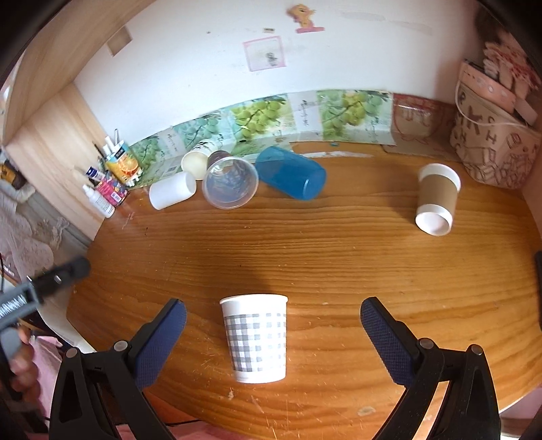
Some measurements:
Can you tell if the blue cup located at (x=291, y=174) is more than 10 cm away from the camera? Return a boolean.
true
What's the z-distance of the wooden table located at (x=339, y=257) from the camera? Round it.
26 cm, roughly.
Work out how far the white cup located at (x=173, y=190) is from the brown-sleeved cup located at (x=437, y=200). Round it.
It comes to 44 cm.
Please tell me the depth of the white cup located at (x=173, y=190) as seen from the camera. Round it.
I'd say 37 cm.
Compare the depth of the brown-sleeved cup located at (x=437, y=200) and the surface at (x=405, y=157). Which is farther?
The more distant is the surface at (x=405, y=157).
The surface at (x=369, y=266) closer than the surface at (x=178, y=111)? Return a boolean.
true
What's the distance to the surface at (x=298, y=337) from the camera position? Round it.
The depth is 22 cm.
